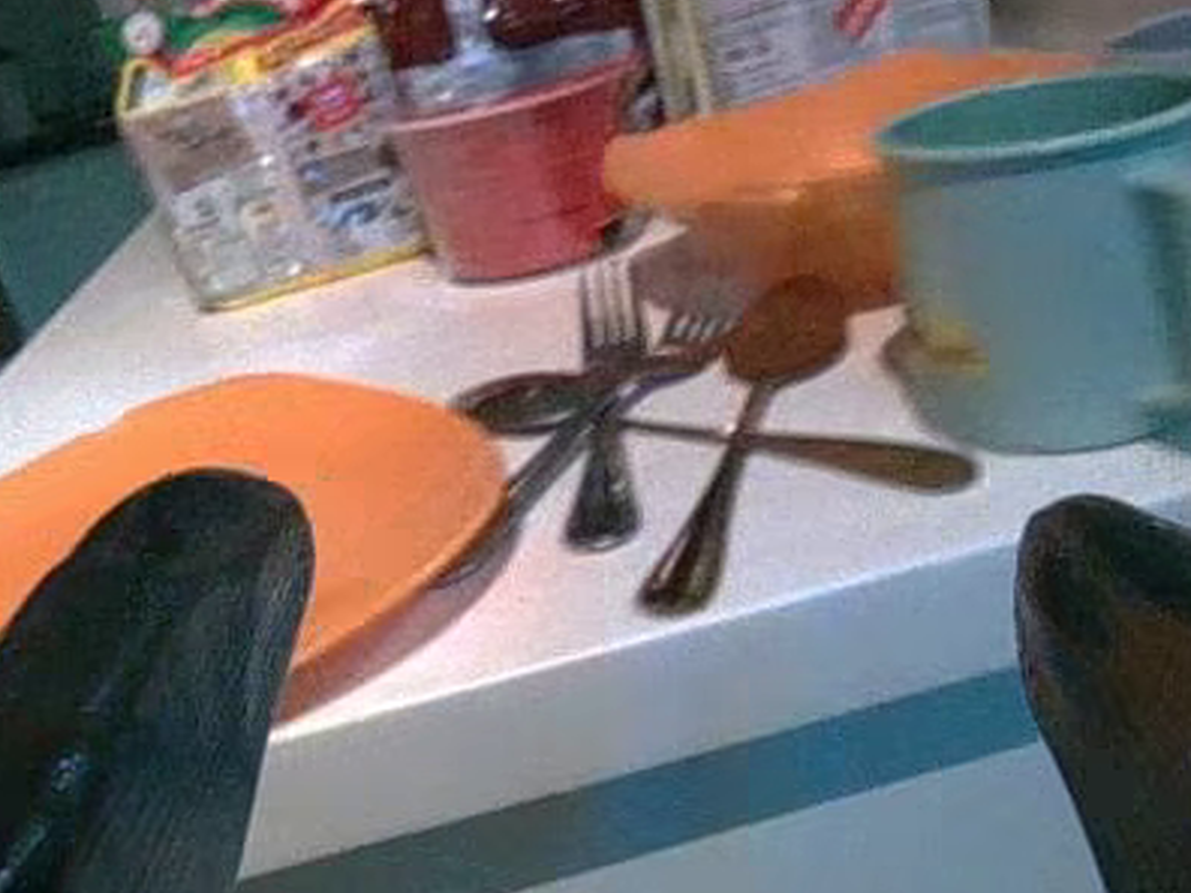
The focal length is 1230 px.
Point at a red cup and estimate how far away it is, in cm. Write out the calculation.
Pixel: (506, 175)
Edge pixels: (513, 98), (561, 265)
Size in pixels = √((561 - 513)² + (265 - 98)²) = 174 px
Real size ≈ 8.0 cm
Distance from the camera = focal length · real size / size in pixels = 1230 · 8.0 / 174 = 56.6 cm
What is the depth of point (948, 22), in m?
0.589
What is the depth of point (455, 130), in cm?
57.3
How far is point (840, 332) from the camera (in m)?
0.405
